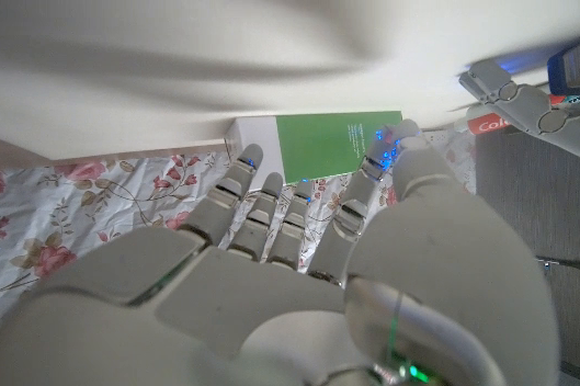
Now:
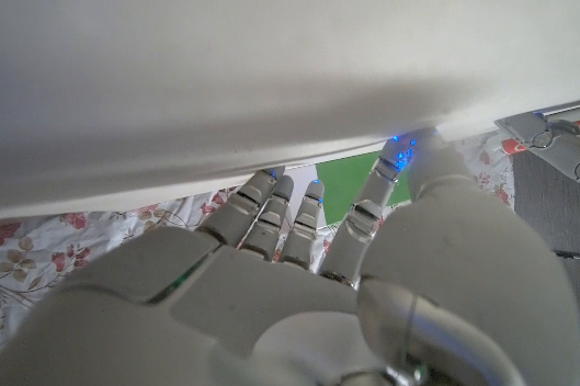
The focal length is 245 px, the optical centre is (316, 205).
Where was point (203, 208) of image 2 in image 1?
[156, 182]
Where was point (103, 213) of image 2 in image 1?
[28, 176]
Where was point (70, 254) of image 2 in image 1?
out of view
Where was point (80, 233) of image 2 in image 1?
out of view
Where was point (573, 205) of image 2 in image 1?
[526, 208]
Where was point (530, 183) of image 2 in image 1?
[490, 186]
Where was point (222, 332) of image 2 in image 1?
moved
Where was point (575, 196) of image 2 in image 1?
[528, 200]
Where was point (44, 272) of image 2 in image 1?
out of view
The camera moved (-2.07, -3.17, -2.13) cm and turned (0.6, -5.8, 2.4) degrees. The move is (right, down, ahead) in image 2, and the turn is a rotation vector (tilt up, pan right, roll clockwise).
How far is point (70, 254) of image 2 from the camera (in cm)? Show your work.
Same point in image 1: out of view, so can't triangulate
Depth by eye ~ 44.1 cm
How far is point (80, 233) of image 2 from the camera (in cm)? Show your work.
Same point in image 1: out of view, so can't triangulate
Depth by eye ~ 44.5 cm
